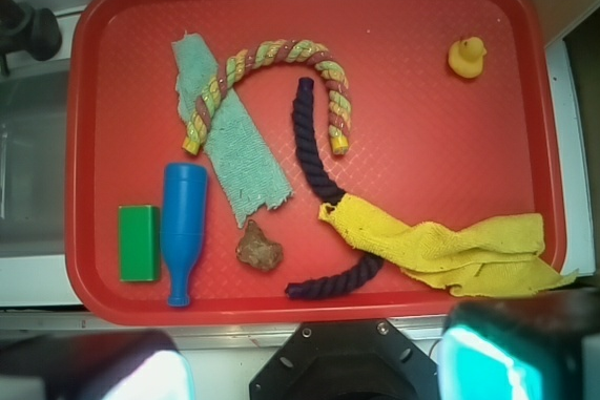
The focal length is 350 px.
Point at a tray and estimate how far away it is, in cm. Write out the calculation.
Location: (452, 151)
Edges: (68, 150), (556, 147)
Size in the image = √((556 − 68)² + (150 − 147)²) = 488 px
Physical size ≈ 41.7 cm
Depth = focal length × physical size ÷ size in the image = 350 × 41.7 ÷ 488 = 29.9 cm
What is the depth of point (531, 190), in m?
0.299
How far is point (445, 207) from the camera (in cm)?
29.6
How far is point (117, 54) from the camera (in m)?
0.299
